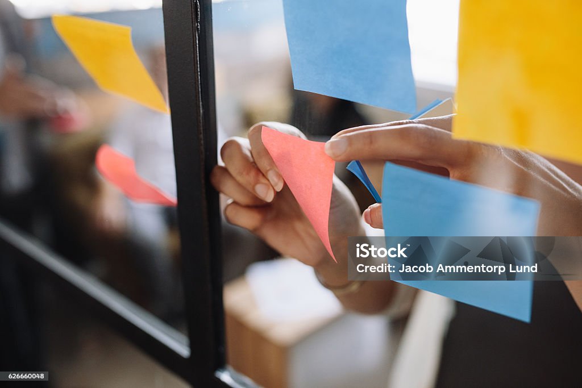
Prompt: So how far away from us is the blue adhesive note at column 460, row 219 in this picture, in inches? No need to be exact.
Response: 10 in

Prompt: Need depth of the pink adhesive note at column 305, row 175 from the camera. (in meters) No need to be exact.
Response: 0.29 m

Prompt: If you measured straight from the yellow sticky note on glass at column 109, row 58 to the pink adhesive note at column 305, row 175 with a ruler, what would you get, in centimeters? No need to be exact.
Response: 17 cm

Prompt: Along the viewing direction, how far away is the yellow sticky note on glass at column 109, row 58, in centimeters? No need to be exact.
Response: 37 cm

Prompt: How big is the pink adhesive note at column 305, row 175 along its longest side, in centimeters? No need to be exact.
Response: 8 cm

